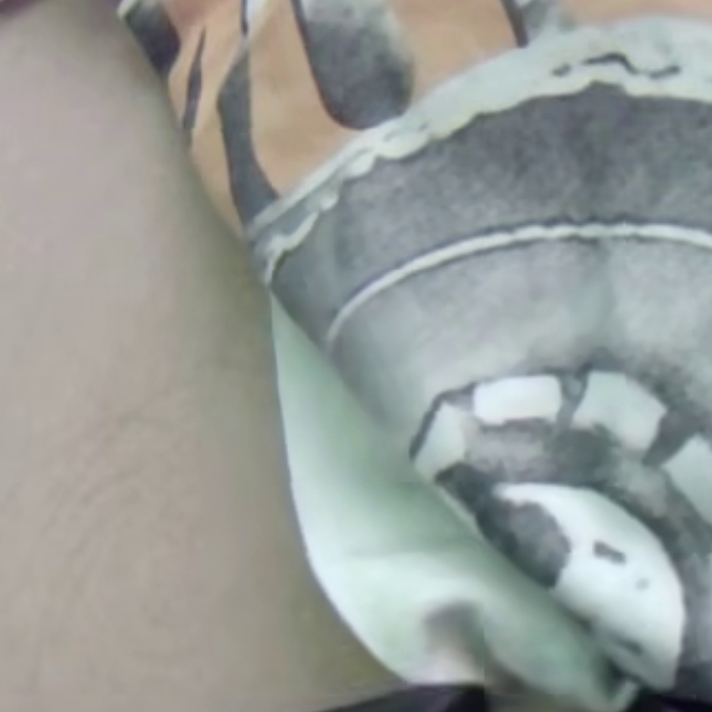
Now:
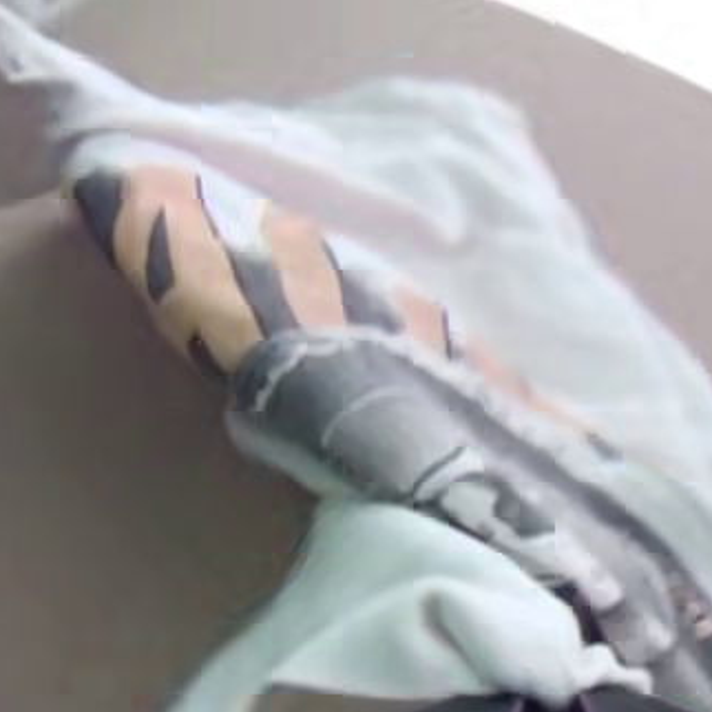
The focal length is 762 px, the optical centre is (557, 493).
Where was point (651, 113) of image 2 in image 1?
out of view
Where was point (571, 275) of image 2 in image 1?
out of view
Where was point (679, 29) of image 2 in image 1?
out of view
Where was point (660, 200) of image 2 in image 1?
out of view
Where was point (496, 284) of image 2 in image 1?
out of view
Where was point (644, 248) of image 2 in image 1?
out of view
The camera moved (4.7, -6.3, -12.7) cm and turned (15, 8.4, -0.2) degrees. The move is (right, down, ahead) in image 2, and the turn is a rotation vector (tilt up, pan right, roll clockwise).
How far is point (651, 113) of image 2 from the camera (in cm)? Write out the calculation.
Same point in image 1: out of view, so can't triangulate
Depth ≈ 41.9 cm
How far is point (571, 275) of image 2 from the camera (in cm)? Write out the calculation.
Same point in image 1: out of view, so can't triangulate
Depth ≈ 31.6 cm
